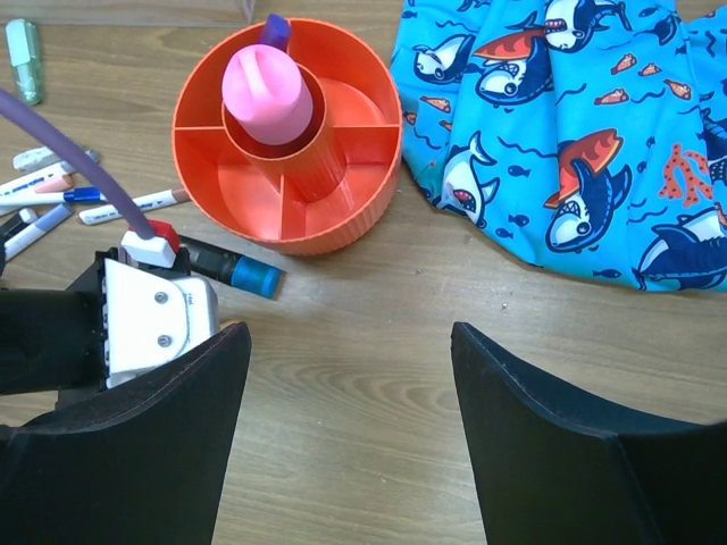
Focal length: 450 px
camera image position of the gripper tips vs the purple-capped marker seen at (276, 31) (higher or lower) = lower
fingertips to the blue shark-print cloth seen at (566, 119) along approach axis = 191 mm
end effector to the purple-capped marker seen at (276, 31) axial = 210 mm
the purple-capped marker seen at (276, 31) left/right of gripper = left
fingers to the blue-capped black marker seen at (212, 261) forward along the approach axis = 160 mm
